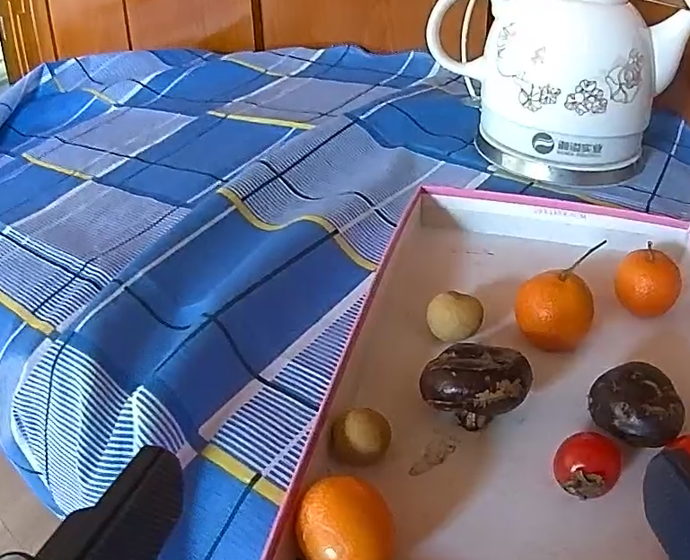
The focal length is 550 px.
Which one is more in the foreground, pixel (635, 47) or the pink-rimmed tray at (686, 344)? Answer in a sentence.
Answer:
Looking at pixel (635, 47) and the pink-rimmed tray at (686, 344), the camera sits closer to the pink-rimmed tray at (686, 344).
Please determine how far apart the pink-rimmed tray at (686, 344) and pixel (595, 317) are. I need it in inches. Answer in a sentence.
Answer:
The segment joining the pink-rimmed tray at (686, 344) and pixel (595, 317) has a length of 2.2 in.
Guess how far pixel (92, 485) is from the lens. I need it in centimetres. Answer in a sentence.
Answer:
From where the picture was taken, pixel (92, 485) is about 22.9 cm away.
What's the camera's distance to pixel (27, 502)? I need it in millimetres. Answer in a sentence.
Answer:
The estimated depth of pixel (27, 502) from the camera is 775 mm.
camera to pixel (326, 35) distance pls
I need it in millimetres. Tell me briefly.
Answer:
The range from the camera to pixel (326, 35) is 733 mm.
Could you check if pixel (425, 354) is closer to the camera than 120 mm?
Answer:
no
